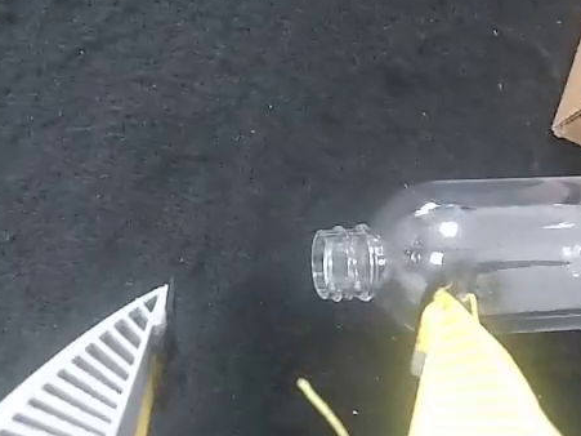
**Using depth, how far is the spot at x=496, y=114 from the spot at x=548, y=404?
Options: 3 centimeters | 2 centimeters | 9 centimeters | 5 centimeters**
9 centimeters

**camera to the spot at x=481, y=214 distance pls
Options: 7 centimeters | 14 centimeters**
14 centimeters

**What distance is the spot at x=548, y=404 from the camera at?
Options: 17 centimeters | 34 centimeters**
17 centimeters

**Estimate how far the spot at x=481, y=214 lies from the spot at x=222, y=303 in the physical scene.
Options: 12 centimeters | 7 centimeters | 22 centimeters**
7 centimeters

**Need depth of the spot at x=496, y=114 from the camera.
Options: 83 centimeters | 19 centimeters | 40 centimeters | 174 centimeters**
19 centimeters

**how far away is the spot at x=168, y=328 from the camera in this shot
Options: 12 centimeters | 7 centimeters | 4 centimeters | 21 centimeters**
12 centimeters

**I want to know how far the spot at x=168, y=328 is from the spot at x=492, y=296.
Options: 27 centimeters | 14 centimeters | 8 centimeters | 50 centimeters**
8 centimeters

